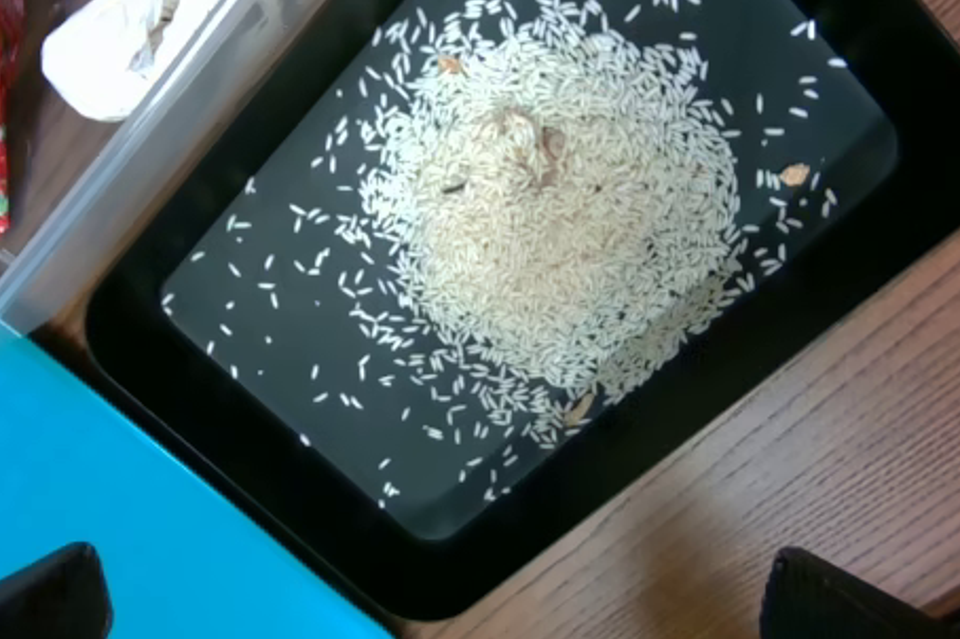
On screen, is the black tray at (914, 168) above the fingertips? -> yes
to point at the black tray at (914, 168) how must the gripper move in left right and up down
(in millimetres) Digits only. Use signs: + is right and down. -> 169, -24
